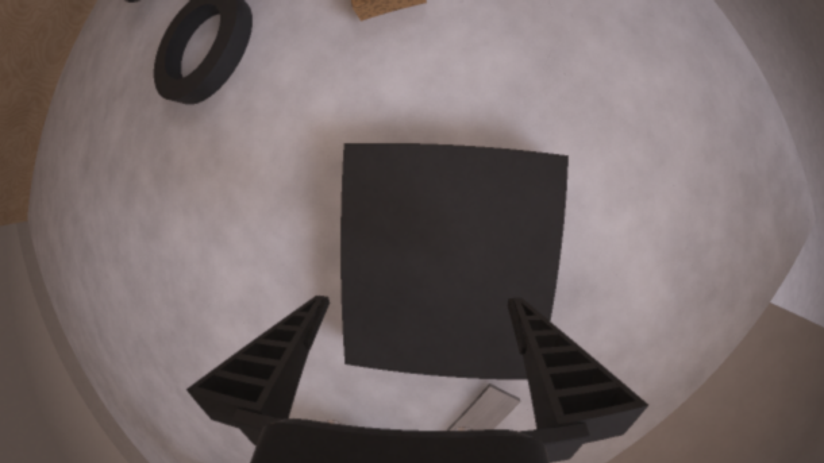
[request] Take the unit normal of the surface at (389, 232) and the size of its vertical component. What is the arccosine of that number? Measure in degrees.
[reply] 0°.
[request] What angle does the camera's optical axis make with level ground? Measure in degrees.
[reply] 79°.
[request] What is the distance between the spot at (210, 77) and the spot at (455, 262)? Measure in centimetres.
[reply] 24.3cm.
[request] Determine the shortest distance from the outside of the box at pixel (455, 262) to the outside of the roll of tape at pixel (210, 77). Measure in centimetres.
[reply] 14.5cm.
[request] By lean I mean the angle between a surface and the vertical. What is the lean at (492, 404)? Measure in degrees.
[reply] 90°.
